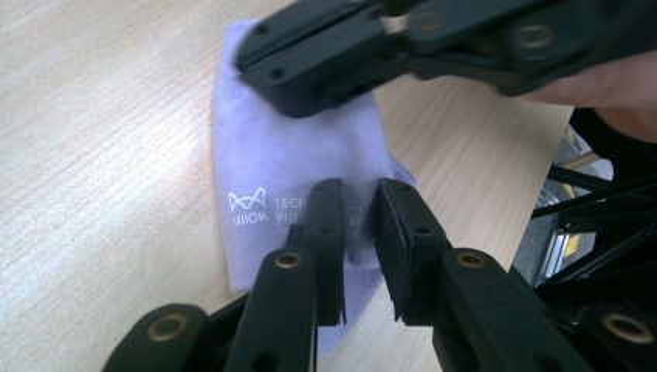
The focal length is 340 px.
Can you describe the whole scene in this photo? Black gripper fingers are pressing on a pale purple cloth with white printing, which lies on a light wood-grain table. Another black mechanical part reaches in from the upper right, with a bit of a person's hand beside it. Past the table's edge on the right, there are dark objects and part of the floor.
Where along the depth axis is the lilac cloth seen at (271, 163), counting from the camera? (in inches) about 3.6 in
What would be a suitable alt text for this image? Black gripper fingers pinching a lavender cloth on a light wooden table.
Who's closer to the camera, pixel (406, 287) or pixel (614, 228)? pixel (406, 287)
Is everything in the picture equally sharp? No, the black mechanical part at the upper right looks blurred, while the white logo on the fabric is clearer.
